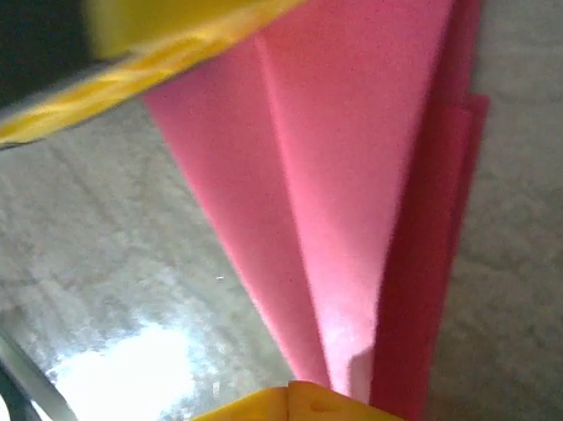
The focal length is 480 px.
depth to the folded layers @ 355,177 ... 82 mm.
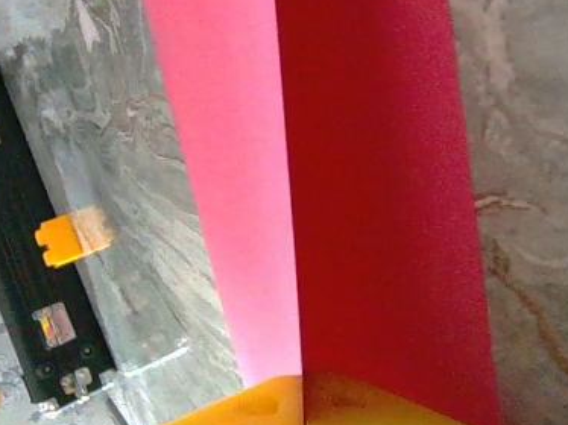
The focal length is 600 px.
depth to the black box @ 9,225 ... 481 mm.
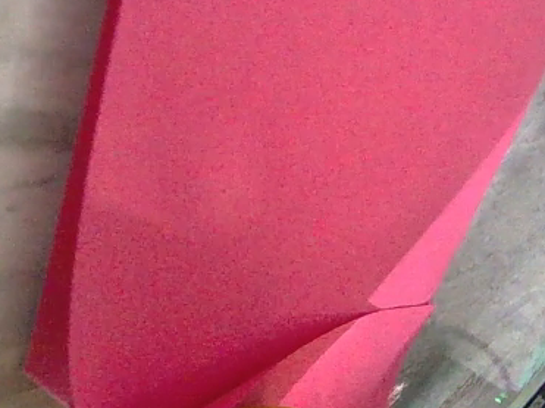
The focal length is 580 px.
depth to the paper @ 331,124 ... 73 mm.
